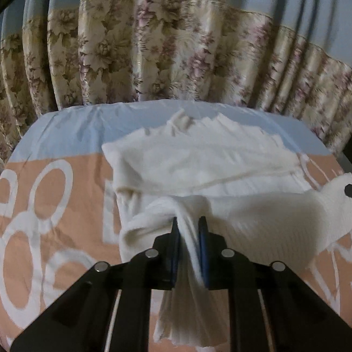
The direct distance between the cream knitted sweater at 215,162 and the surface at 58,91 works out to sixty-nine centimetres.
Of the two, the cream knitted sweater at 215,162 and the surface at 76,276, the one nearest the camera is the surface at 76,276.
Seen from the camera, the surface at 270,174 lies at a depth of thirty centimetres.
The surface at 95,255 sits eighteen centimetres from the camera.
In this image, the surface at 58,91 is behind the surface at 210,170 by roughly twenty-two centimetres.
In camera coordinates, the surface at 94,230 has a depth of twenty centimetres.
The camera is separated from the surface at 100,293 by five centimetres.
